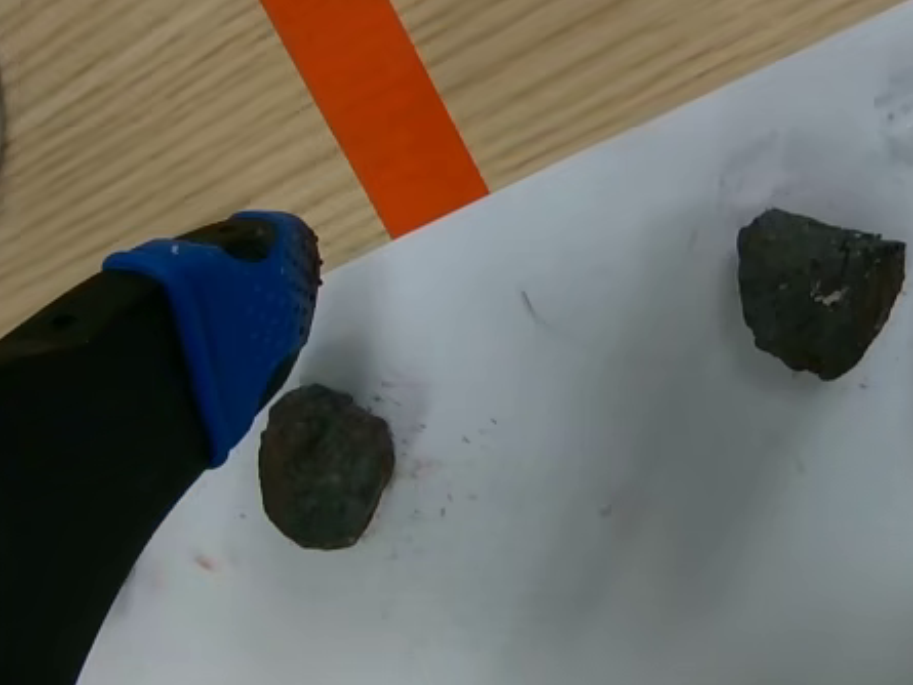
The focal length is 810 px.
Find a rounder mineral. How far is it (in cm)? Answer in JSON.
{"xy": [325, 464], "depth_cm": 13.8}
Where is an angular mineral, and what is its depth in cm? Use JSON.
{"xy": [817, 290], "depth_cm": 11.6}
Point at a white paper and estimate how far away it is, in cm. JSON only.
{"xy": [710, 556], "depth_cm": 15.1}
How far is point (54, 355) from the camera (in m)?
0.070
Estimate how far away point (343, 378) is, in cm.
15.0
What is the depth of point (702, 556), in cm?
15.1
